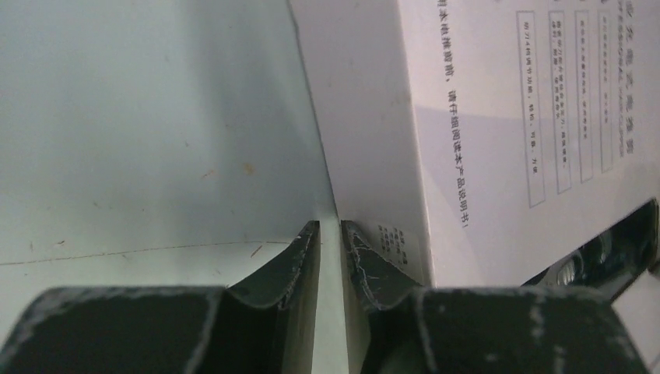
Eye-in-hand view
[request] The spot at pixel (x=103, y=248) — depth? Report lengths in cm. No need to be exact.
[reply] 12 cm
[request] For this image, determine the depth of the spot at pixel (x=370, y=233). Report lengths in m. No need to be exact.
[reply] 0.14 m
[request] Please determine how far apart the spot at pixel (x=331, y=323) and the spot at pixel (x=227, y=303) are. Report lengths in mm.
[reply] 145 mm
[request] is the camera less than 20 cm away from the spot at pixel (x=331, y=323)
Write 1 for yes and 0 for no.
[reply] 1
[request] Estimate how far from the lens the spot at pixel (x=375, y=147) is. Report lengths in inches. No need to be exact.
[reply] 5 in
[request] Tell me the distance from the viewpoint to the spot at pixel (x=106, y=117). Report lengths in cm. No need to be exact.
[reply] 11 cm
